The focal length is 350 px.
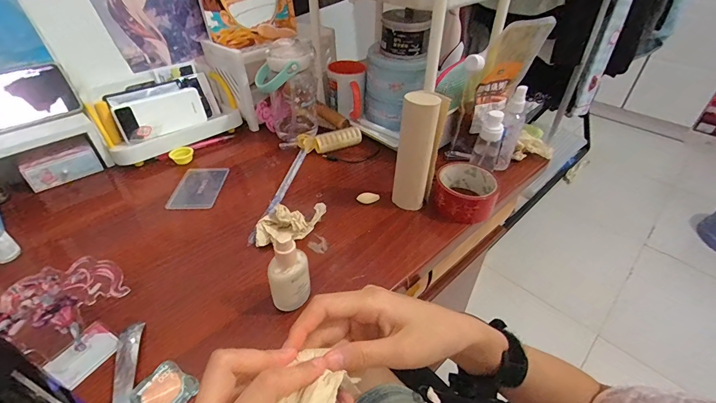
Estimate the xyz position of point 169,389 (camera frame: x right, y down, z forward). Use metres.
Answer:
(-0.171, 0.171, 0.314)

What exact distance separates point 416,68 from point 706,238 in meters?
1.681

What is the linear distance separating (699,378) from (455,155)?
1396mm

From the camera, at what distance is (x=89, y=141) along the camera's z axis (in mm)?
558

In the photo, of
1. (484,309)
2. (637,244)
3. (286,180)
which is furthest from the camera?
(637,244)

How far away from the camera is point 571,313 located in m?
1.224

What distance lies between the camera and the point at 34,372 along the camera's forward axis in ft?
0.831

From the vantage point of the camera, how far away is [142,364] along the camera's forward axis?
0.334m

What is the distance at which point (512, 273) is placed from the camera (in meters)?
1.348

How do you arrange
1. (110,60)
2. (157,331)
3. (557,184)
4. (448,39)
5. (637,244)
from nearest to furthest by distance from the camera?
(157,331)
(110,60)
(448,39)
(637,244)
(557,184)

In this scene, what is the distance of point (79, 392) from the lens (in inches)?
12.23

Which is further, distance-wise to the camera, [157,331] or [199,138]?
[199,138]

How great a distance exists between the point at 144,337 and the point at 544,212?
1.690 m

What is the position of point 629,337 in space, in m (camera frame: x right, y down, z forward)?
(1.037, 0.521, 1.319)

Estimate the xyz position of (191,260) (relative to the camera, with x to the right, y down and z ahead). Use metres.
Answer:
(-0.216, 0.076, 0.448)

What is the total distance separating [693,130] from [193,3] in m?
2.673

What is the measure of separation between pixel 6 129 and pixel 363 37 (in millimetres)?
784

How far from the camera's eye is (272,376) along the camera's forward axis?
7.54 inches

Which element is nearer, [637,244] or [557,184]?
[637,244]

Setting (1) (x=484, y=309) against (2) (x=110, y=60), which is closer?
(2) (x=110, y=60)

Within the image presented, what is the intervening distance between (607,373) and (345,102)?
4.097ft

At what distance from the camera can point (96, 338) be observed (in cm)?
35.2

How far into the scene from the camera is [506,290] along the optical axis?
4.261ft
